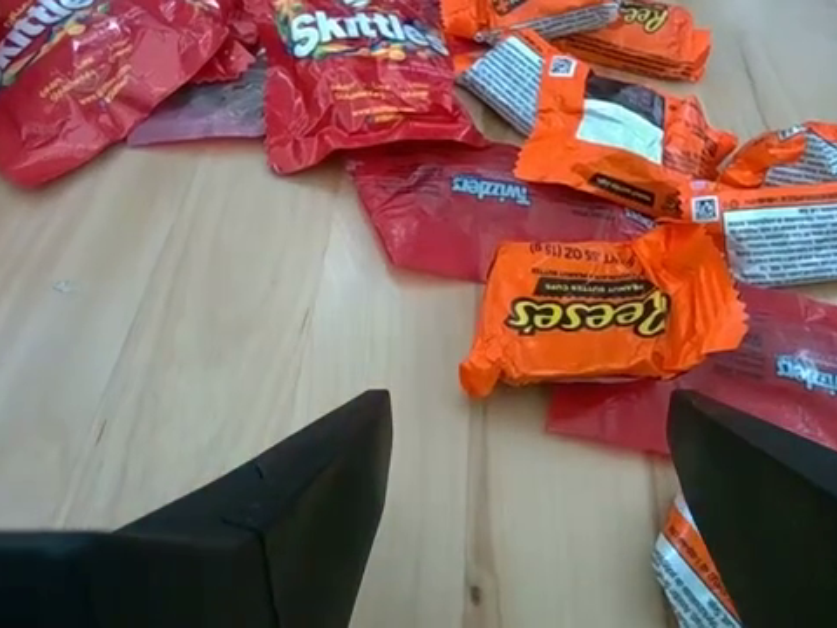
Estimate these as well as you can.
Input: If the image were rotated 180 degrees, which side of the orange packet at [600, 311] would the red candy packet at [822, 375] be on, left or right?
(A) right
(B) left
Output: B
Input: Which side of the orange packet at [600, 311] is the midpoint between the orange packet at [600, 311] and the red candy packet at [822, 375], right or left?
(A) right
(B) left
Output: A
